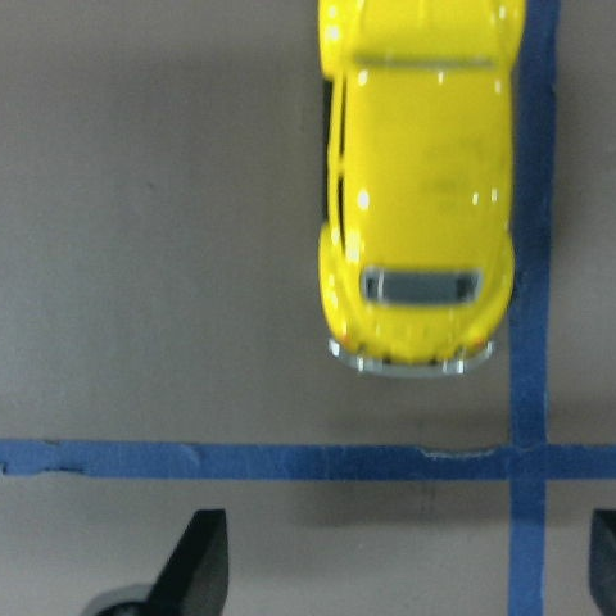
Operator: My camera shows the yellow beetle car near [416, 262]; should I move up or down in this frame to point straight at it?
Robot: Up
